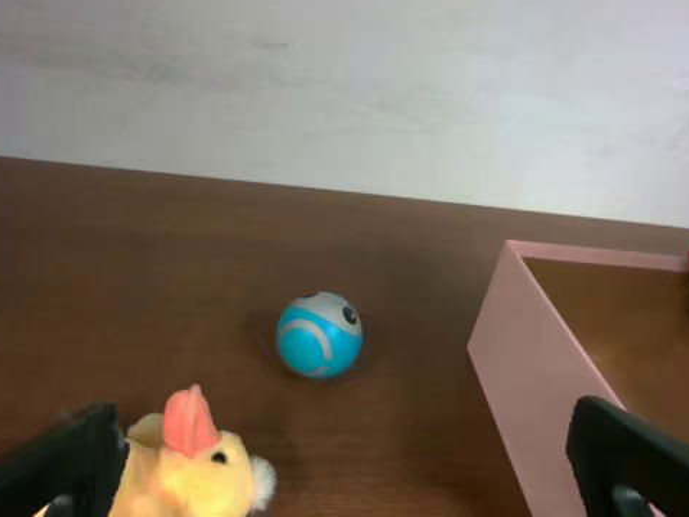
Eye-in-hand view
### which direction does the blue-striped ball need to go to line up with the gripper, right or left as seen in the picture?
right

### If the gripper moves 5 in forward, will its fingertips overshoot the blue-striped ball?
nope

